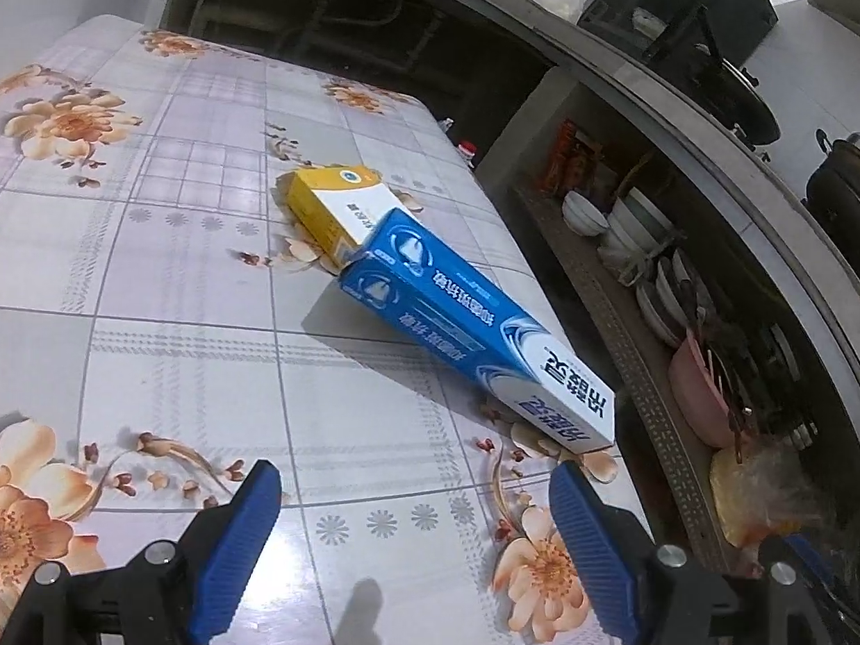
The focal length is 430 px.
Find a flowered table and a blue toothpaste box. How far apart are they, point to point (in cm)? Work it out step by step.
Flowered table: pixel (97, 310), depth ≈ 17.4 cm
Blue toothpaste box: pixel (466, 325), depth ≈ 22.1 cm
Gap in the image plane ≈ 18.9 cm
Depth gap = 22.1 − 17.4 = 4.7 cm
Total distance = √(gap in the image plane² + depth gap²) = √(18.9² + 4.7²) = 19.5 cm
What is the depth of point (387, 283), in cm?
21.2
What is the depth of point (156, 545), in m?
0.069
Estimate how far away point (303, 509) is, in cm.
17.7
